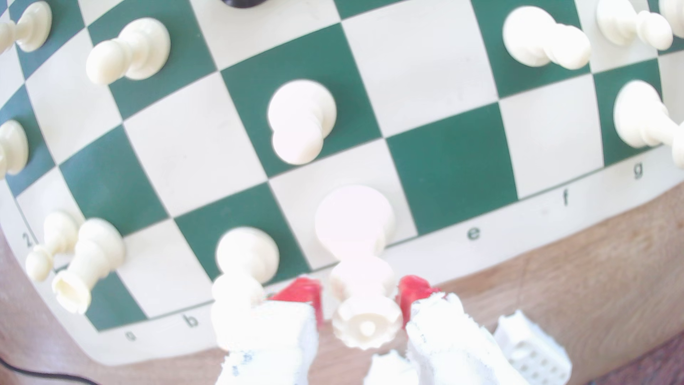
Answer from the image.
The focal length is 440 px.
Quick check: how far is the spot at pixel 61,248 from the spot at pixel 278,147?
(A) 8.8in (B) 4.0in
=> B
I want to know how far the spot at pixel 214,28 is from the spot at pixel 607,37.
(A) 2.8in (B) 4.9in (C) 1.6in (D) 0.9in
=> B
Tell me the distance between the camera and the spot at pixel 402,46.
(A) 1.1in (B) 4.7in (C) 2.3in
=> B
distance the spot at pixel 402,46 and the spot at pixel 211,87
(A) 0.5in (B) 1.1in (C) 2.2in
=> C
